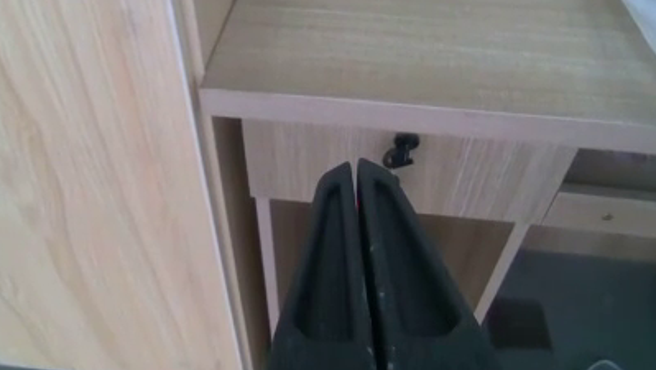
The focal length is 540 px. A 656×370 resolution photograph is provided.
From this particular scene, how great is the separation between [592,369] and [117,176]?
1002 mm

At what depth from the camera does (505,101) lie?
0.458m

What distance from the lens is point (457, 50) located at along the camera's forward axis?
503 mm

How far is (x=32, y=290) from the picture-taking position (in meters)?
0.701

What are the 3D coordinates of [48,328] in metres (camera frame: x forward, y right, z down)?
(0.779, -0.423, 0.217)

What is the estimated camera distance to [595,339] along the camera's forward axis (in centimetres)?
113.3

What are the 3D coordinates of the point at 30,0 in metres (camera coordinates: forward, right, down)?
(0.397, -0.225, -0.139)

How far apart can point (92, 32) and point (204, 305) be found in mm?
404

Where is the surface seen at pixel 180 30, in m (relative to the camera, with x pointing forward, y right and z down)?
(0.415, -0.116, -0.119)

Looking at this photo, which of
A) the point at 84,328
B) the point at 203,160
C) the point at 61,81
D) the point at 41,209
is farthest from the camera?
the point at 84,328

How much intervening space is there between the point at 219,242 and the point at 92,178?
0.154 metres

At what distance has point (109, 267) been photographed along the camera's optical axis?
2.132 feet

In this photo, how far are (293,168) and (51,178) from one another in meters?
0.250

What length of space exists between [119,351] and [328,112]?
58.8 cm

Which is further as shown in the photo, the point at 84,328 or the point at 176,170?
the point at 84,328

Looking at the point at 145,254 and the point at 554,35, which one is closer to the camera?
the point at 554,35

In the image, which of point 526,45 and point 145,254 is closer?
point 526,45

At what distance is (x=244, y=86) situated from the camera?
45.4cm

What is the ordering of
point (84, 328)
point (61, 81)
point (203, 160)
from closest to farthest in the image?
point (61, 81) < point (203, 160) < point (84, 328)

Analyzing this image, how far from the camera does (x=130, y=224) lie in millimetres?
587

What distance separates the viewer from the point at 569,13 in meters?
0.551

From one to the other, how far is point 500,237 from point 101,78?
1.519 feet

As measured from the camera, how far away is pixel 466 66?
487 mm
